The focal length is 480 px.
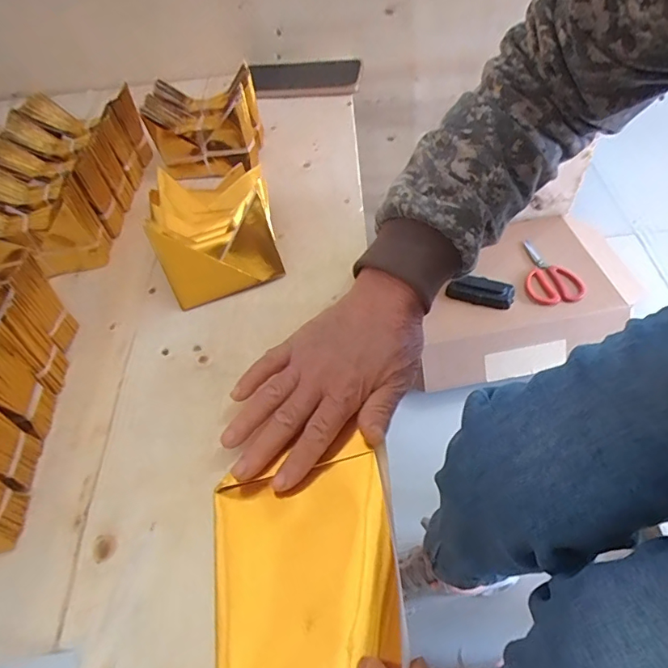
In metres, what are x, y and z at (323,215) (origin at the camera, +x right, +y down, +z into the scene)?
(-0.009, -0.117, 0.482)

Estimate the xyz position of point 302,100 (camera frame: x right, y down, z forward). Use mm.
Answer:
(-40, -305, 647)

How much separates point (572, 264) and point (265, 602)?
2.501ft

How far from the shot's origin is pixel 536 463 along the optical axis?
0.255 m

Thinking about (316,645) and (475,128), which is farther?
(475,128)

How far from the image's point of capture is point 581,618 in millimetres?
217

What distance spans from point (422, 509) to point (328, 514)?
47.4cm

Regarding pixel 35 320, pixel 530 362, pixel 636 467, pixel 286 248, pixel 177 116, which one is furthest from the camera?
pixel 530 362

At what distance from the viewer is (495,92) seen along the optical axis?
33.7 cm

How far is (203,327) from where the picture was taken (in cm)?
40.6

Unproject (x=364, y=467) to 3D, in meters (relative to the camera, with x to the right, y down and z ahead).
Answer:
(0.021, 0.089, 0.316)

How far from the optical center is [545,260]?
836 mm

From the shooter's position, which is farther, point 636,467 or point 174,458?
point 174,458

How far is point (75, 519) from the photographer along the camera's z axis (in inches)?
12.38

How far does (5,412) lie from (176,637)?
18.6cm

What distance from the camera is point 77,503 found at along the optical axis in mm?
322

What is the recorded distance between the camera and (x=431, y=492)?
0.743 m

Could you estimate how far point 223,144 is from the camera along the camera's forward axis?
519 mm

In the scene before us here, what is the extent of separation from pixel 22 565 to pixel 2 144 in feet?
1.291

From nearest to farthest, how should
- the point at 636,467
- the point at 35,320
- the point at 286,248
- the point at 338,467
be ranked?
the point at 636,467
the point at 338,467
the point at 35,320
the point at 286,248

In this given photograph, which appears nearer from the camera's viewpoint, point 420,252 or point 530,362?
point 420,252

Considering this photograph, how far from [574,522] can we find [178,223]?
1.254 feet

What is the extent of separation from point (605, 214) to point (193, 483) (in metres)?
1.032
